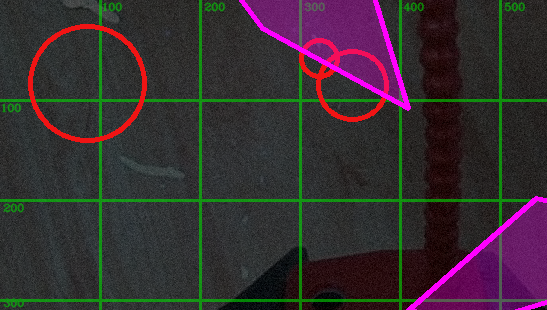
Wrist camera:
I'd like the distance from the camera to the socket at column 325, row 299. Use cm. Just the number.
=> 11.9
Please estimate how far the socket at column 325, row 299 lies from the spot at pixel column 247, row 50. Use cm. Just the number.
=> 26.8
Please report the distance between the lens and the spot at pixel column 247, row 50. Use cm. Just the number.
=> 37.4
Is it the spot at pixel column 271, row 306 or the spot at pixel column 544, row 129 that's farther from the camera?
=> spot at pixel column 544, row 129
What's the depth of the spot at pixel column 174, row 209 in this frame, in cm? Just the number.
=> 36.0
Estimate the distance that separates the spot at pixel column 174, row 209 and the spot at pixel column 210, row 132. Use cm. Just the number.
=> 4.3
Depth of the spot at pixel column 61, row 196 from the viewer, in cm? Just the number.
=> 37.2
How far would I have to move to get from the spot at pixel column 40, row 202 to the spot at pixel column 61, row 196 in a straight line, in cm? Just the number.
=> 1.1
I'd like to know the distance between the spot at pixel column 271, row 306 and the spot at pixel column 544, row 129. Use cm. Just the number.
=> 26.6
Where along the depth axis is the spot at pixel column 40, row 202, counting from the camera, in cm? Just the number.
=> 37.4
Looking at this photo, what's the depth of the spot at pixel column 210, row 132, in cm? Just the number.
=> 36.7
